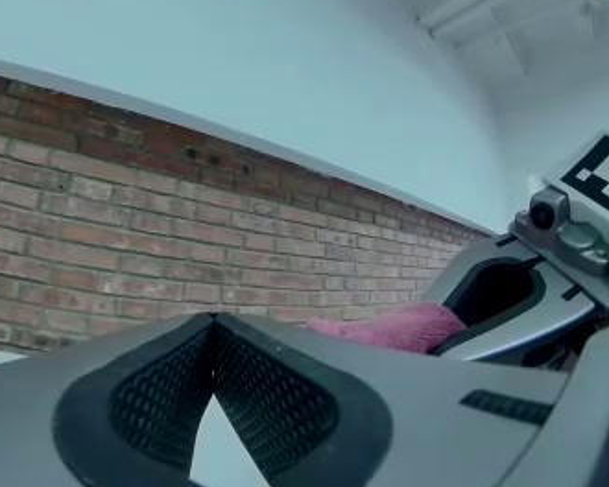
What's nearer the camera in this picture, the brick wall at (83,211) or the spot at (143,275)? brick wall at (83,211)
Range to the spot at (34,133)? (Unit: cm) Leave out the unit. 43.7
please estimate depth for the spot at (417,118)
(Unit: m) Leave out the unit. 1.453
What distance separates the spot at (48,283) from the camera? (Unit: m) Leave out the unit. 0.498
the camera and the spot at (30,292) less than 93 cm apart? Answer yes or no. Yes.
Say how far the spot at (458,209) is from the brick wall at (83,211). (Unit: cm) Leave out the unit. 191.8
